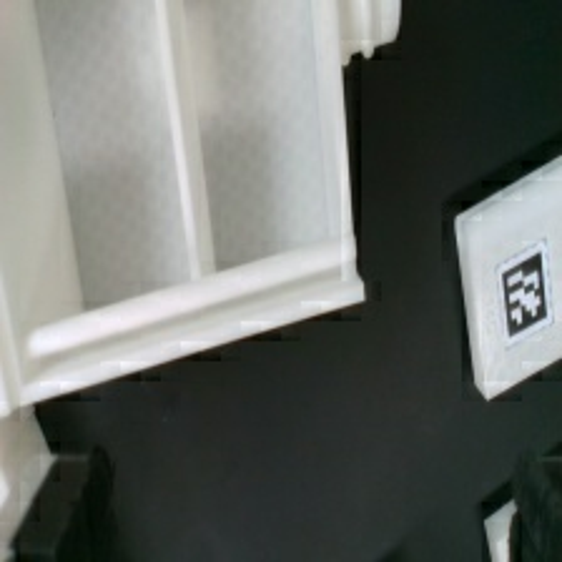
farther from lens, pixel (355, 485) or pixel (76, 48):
pixel (355, 485)
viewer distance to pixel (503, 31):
19.3 cm
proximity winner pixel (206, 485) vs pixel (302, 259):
pixel (302, 259)
